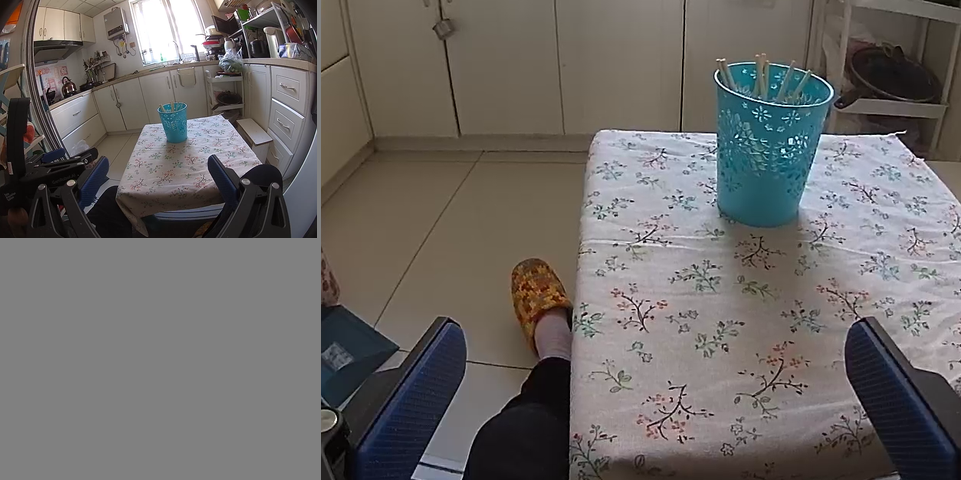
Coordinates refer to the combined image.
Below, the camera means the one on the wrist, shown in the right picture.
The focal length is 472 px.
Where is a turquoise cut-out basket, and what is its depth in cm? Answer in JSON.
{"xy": [772, 144], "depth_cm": 46.8}
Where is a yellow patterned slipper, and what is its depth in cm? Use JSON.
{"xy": [540, 293], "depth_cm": 83.6}
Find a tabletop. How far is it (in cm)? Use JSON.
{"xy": [810, 351], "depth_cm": 37.8}
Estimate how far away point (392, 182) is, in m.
1.39
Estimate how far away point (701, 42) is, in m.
1.31
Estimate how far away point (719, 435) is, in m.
0.31
